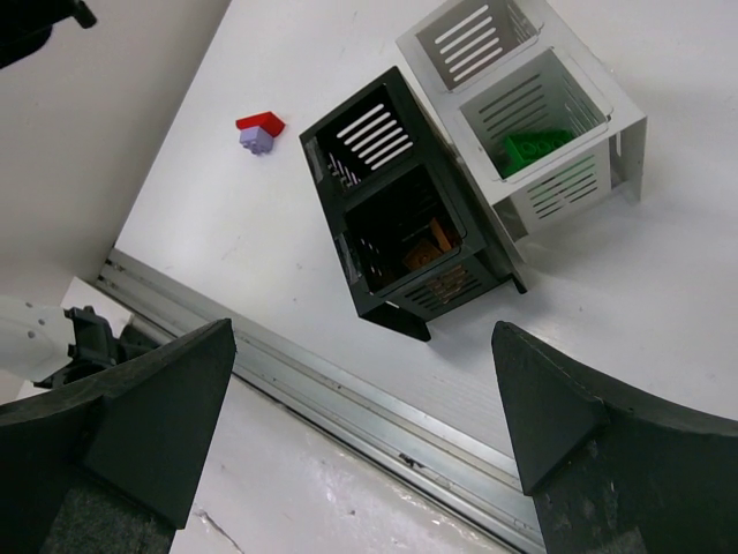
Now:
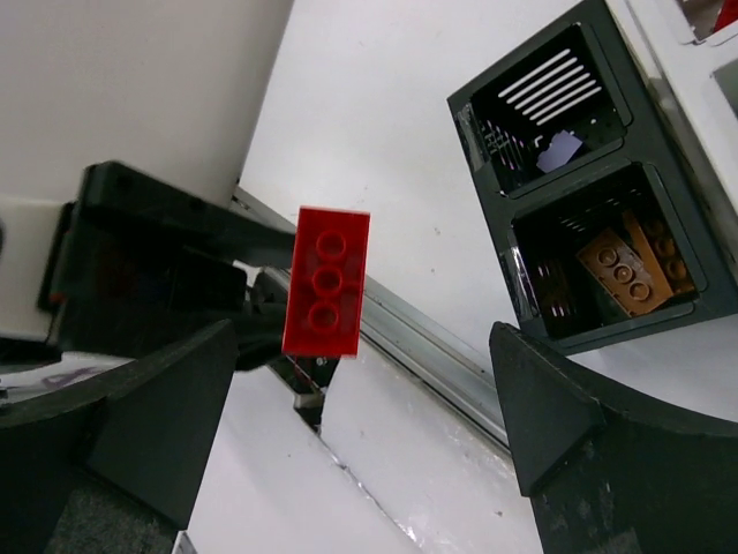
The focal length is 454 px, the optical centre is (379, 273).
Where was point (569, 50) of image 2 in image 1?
[382, 105]
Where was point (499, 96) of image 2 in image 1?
[338, 136]
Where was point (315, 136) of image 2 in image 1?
[195, 199]
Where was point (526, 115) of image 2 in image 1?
[360, 158]
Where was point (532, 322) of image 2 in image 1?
[358, 284]
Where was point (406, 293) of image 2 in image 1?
[271, 325]
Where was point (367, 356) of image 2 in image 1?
[234, 390]
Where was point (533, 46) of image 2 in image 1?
[357, 98]
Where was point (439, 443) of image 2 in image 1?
[299, 460]
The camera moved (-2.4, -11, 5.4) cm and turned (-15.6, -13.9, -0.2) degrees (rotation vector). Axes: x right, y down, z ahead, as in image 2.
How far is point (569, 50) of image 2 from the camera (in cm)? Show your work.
Same point in image 1: (382, 105)
Lens distortion: small
With the camera's turn undone = (382, 105) rotated by (15.6, 13.9, 0.2) degrees = (506, -66)
Parallax in y = -66 - 50 = -116 px
Pixels from centre = -66 - 273 = -339 px
Depth = (focal length × move down - pixels from centre × move ahead) / parallax = (454 × (-11) - (-339) × 5.4) / (-116) = (-4994 - (-1830.6)) / (-116) = -3163.4 / (-116) = 27.3 cm
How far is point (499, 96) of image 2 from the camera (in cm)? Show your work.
Same point in image 1: (338, 136)
Lens distortion: small
With the camera's turn undone = (338, 136) rotated by (15.6, 13.9, 0.2) degrees = (452, -17)
Parallax in y = -17 - 96 = -113 px
Pixels from centre = -17 - 273 = -290 px
Depth = (focal length × move down - pixels from centre × move ahead) / parallax = (454 × (-11) - (-290) × 5.4) / (-113) = (-4994 - (-1566)) / (-113) = -3428 / (-113) = 30.3 cm
